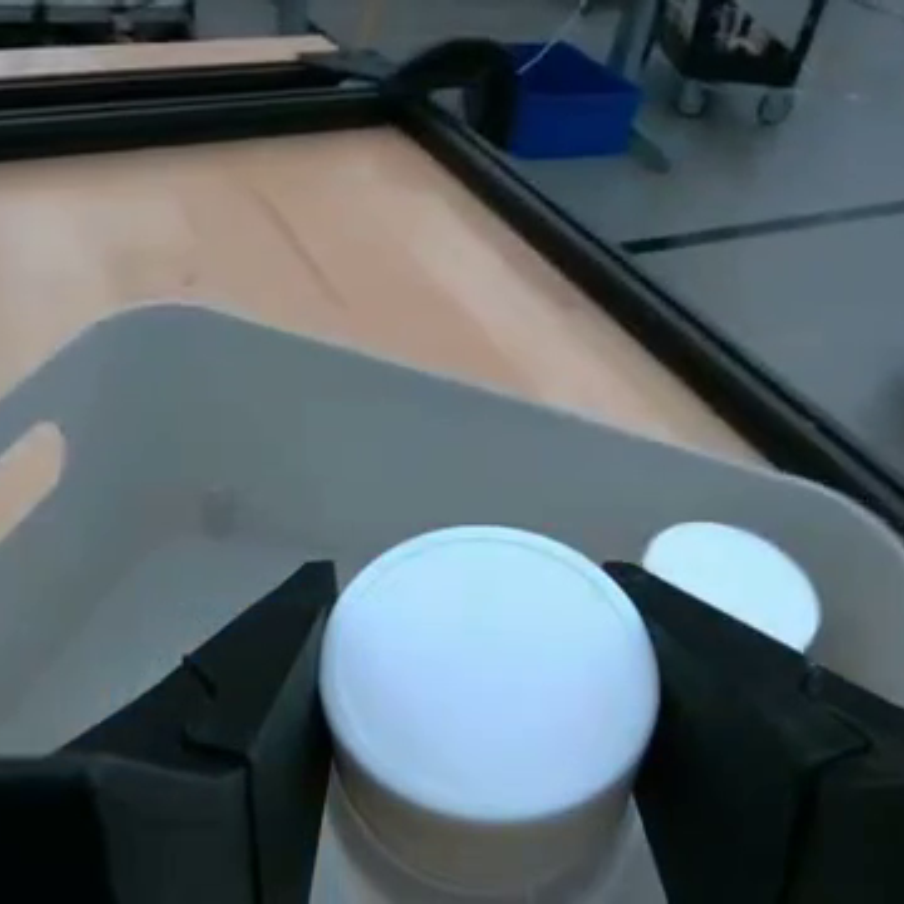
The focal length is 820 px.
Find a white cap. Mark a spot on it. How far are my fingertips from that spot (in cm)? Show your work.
Where the fingertips would meet: pixel (464, 594), depth ≈ 10.9 cm
White cap: pixel (488, 659), depth ≈ 7.9 cm
Forward = object depth - fingertip depth = 7.9 - 10.9 = -3.0 cm
Right of the fingertips ≈ -0.1 cm
Down from the fingertips ≈ 0.1 cm
Distance = √(forward² + right² + down²) = √((-3.0)² + (-0.1)² + 0.1²) = 3.0 cm
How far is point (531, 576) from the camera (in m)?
0.086
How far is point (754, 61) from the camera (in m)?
3.056
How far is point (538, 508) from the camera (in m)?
0.204
